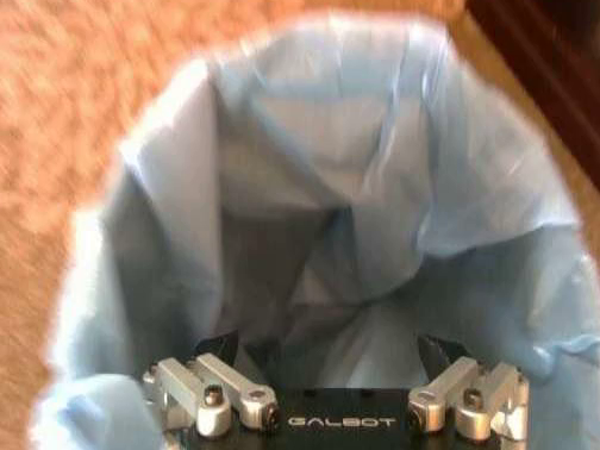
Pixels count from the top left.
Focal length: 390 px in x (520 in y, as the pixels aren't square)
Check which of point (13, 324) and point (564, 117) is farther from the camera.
Point (564, 117).

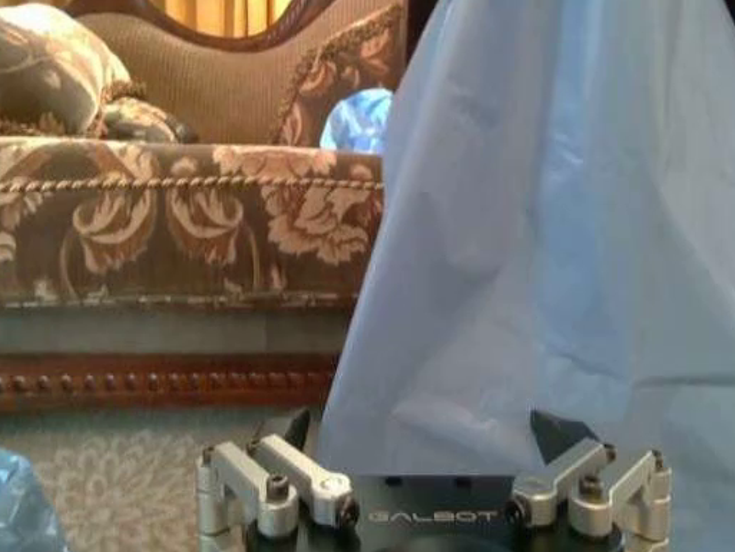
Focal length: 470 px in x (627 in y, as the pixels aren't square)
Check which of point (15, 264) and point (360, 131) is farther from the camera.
Point (360, 131).

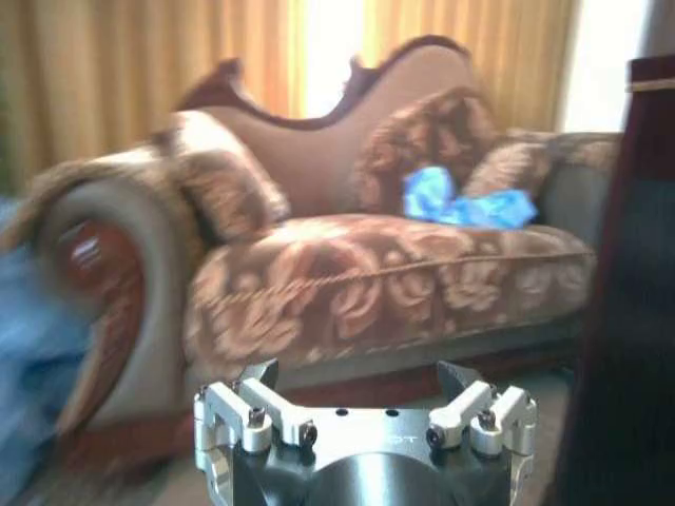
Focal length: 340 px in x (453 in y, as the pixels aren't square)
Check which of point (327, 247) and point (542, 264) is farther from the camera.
Point (542, 264).

